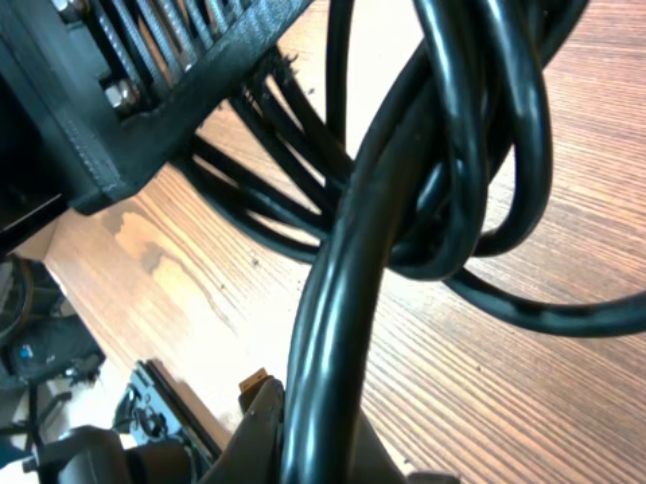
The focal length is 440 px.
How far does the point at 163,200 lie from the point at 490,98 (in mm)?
563

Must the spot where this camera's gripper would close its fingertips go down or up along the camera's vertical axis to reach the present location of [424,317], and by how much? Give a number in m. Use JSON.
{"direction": "down", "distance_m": 0.025}

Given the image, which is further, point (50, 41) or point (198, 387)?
point (198, 387)

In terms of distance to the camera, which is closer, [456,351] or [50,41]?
[50,41]

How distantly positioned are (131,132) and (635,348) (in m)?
0.298

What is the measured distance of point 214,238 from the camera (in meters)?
0.508

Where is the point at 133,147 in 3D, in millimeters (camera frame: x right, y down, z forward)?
(-43, -22, 99)

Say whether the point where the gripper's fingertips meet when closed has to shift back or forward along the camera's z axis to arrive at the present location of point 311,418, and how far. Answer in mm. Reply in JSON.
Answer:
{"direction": "back", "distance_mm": 35}

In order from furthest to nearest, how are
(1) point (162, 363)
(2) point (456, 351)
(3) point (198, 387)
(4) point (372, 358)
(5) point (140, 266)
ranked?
(5) point (140, 266) → (1) point (162, 363) → (3) point (198, 387) → (4) point (372, 358) → (2) point (456, 351)

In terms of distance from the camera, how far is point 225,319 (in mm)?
475

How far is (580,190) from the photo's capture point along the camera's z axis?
0.295 m

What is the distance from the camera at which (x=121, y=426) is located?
50.3 centimetres

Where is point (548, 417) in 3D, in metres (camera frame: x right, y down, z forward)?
(0.145, 0.113, 0.284)

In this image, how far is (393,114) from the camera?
0.252 ft

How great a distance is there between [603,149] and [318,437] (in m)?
0.309

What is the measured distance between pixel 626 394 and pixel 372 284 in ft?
0.905

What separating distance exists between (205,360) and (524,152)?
46.2 centimetres

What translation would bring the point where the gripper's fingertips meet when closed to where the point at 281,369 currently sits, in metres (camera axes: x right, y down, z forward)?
(-0.036, 0.087, 0.323)

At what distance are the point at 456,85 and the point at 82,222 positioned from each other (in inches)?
30.28

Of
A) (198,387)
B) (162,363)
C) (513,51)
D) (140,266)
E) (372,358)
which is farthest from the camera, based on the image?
(140,266)

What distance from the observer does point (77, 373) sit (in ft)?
7.034

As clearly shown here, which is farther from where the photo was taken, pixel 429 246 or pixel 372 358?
pixel 372 358

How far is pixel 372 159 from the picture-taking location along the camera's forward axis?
0.242 feet

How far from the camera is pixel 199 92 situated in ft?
0.338

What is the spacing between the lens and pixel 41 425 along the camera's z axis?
234.2cm

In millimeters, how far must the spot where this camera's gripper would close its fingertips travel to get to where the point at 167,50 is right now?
86

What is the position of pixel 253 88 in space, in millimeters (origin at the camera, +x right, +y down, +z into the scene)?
(-18, -40, 111)
